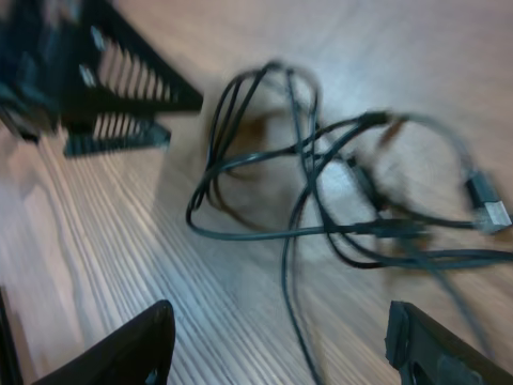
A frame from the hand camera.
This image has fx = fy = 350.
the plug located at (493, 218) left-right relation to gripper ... right
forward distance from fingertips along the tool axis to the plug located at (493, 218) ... 2.9 in
